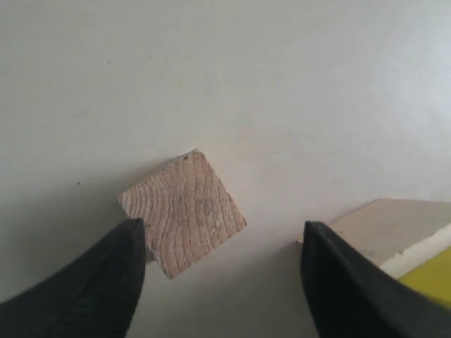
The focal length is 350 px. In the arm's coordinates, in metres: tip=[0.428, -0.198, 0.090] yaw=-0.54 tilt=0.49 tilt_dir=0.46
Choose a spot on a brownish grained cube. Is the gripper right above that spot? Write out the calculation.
Brownish grained cube: at (187, 209)
Spot straight below the gripper: (195, 222)
Gap right in the picture ≈ -0.005 m
Gap up in the picture ≈ 0.006 m
Picture right, in the arm's axes = (cos(yaw), sin(yaw)) = (cos(-0.54), sin(-0.54)) = (0.858, -0.514)
Picture up, in the arm's axes = (-sin(yaw), cos(yaw)) = (0.514, 0.858)
Move = gap right · picture right + gap up · picture up = -0.005 · (0.858, -0.514) + 0.006 · (0.514, 0.858) = (-0.001, 0.008) m
Goal = tip + move = (0.428, -0.198) + (-0.001, 0.008) = (0.427, -0.190) m
Distance to move = √((-0.001)² + 0.008²) = 0.008 m
Lined up (within 0.02 m)? 0.008 < 0.02, so yes
